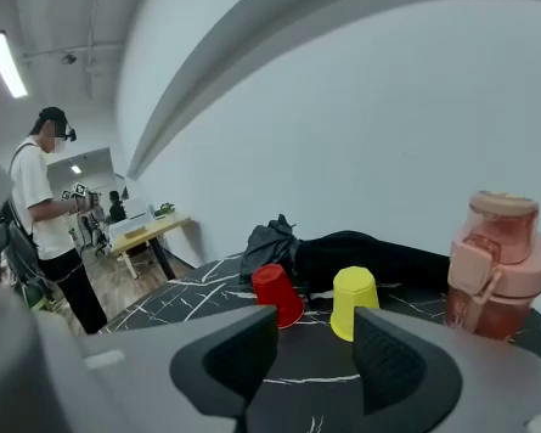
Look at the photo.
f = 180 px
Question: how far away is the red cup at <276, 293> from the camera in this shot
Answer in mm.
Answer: 242 millimetres

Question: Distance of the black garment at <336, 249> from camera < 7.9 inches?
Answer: no

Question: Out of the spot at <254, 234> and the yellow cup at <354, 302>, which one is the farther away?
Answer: the spot at <254, 234>

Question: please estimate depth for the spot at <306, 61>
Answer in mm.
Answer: 454 millimetres

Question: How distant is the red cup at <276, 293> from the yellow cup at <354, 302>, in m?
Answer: 0.106 metres

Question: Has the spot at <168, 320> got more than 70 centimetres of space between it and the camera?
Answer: no

